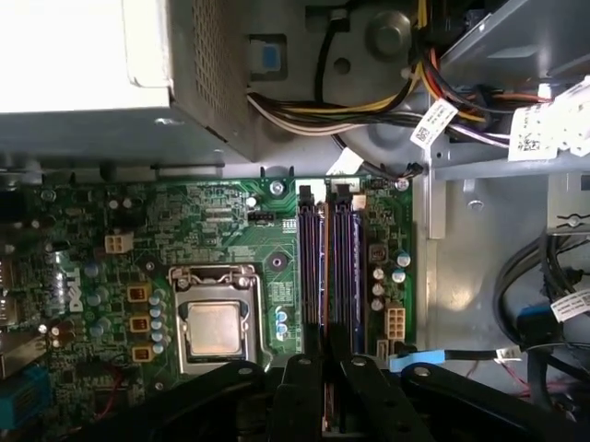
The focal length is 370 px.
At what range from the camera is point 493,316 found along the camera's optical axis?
236mm

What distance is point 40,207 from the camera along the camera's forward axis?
0.685 ft

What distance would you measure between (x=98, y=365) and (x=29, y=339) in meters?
0.042

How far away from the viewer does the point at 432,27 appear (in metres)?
0.148

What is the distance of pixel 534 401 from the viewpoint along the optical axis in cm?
19.2

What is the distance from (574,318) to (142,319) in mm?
264

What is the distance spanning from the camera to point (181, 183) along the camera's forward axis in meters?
0.210

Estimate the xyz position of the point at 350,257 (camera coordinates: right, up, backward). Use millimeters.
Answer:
(30, -18, -198)

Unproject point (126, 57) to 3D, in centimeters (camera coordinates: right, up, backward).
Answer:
(-3.1, 3.1, -6.6)

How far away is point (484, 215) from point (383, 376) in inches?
6.38

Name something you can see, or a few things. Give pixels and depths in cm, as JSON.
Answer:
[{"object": "green circuit board", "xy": [213, 222], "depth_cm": 21.2}, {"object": "processor socket", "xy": [214, 326], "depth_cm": 21.4}]

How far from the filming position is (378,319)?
211 mm

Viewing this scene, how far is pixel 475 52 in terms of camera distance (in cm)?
14.8

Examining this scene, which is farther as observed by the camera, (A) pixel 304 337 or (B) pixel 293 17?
(B) pixel 293 17

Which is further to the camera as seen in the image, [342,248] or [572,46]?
[342,248]

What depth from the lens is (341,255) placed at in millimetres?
200

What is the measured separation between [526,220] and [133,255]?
245mm

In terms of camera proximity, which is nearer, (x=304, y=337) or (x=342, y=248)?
(x=304, y=337)
